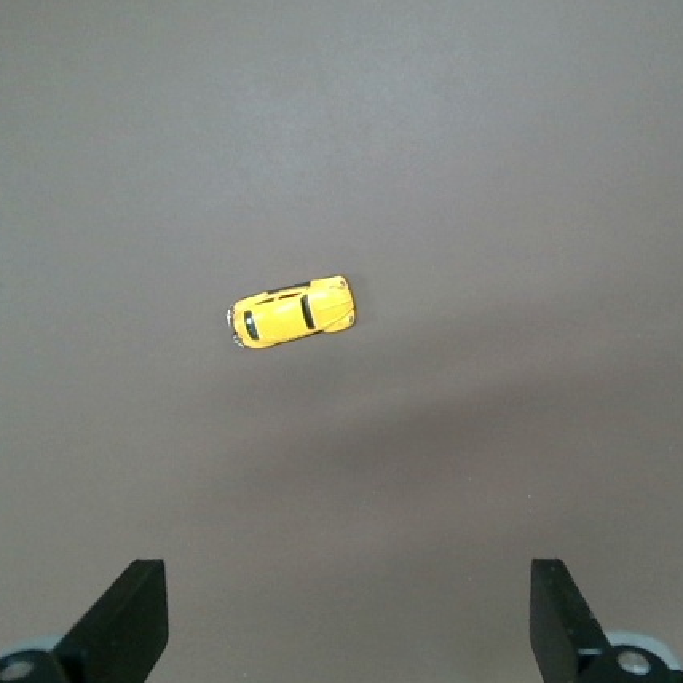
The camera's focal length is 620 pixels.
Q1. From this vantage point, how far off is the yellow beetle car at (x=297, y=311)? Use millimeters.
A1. About 524 mm.

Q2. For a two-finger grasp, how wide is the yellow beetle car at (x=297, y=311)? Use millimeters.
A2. About 44 mm.

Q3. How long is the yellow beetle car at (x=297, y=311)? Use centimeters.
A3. About 11 cm.

